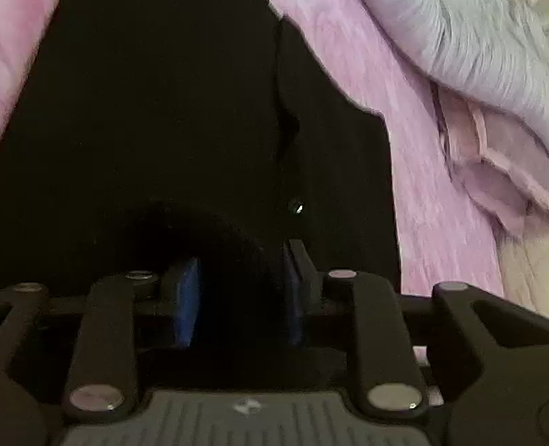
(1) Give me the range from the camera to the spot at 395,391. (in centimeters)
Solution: Looks like 6.8 centimeters.
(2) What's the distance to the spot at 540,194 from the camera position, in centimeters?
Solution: It's 107.9 centimeters away.
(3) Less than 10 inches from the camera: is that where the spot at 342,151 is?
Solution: no
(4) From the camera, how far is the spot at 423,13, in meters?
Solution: Approximately 0.757 meters.
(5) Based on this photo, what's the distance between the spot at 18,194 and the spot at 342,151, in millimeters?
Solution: Around 324 millimeters, point to point.
